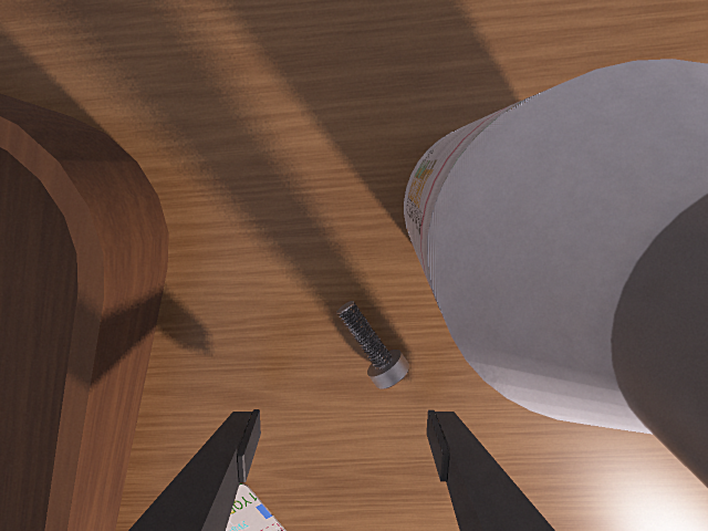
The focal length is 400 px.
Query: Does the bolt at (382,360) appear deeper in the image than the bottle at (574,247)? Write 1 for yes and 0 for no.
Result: 1
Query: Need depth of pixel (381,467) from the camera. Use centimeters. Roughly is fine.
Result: ~17 centimeters
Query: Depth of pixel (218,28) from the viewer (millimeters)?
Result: ~132 millimeters
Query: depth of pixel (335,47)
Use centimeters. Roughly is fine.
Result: ~13 centimeters
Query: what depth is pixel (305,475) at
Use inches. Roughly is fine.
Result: ~7 inches
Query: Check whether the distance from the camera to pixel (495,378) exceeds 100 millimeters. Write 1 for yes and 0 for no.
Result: 0
